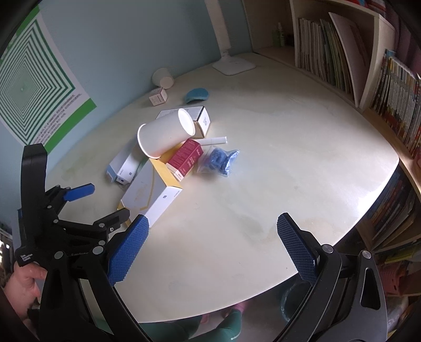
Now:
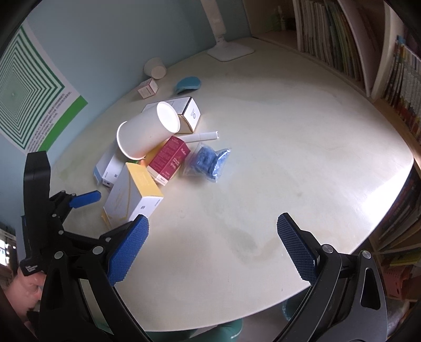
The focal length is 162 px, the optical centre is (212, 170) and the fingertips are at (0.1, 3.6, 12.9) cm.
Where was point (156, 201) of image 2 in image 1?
[176, 192]
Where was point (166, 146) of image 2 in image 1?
[184, 147]
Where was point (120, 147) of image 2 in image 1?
[140, 146]
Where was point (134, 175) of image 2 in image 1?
[158, 169]
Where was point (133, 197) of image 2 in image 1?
[156, 188]
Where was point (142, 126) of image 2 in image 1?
[162, 128]
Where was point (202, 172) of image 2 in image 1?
[216, 168]
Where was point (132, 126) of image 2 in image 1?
[152, 128]
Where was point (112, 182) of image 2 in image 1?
[126, 180]
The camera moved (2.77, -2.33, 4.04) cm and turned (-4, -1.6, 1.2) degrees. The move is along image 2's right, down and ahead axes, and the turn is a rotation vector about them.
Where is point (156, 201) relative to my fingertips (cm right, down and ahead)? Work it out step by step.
In image 1: (176, 192)
Lens distortion: too large to triangulate
Depth by eye: about 20.4 cm
Right of the camera: about -7.4 cm
Down from the camera: about 4.1 cm
Offset = (right, down, depth) - fingertips = (-7.4, 4.1, 20.4) - (0.1, 3.6, 12.9) = (-7.5, 0.5, 7.5) cm
Between the fingers? no
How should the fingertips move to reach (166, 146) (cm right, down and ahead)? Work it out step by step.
In image 1: (184, 147)
Lens distortion: small
Corrected for the turn = (184, 147) rotated by (4, 1.6, -1.2) degrees = (188, 136)
Shift in x = 188 - 166 = 22 px
Pixels from centre = 188 - 212 = -24 px
Depth = (focal length * move right - pixels from centre * move ahead) / shift = (162 * 2.77 - (-24) * 4.04) / 22 = (448.74 - (-96.96)) / 22 = 545.7 / 22 = 24.8 cm
Right of the camera: about -7.2 cm
Down from the camera: about -3.9 cm
Offset = (right, down, depth) - fingertips = (-7.2, -3.9, 24.8) - (0.1, 3.6, 12.9) = (-7.3, -7.5, 11.9) cm
Between the fingers? no
